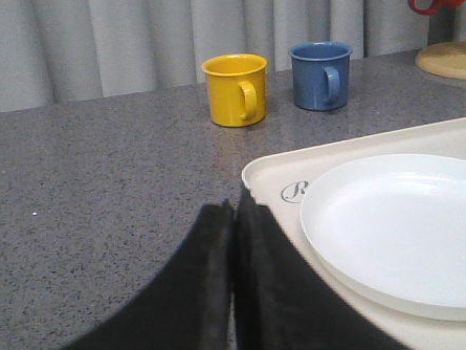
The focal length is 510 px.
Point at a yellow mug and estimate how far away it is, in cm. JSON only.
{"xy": [235, 74], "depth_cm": 57.5}
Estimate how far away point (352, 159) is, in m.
0.508
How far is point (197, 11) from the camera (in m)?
0.734
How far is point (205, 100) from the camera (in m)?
0.706
